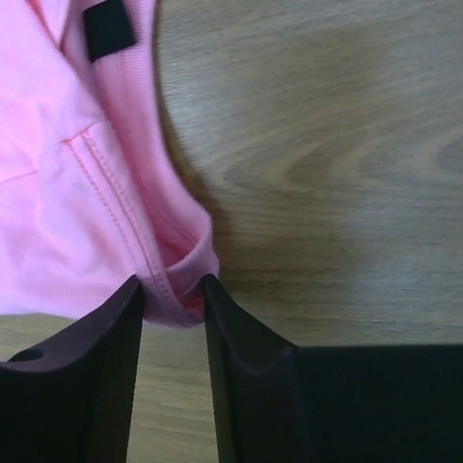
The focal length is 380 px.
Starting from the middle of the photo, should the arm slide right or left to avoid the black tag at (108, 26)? right
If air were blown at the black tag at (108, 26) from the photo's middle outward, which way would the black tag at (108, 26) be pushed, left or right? left
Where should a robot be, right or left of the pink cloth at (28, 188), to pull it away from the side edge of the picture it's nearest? right
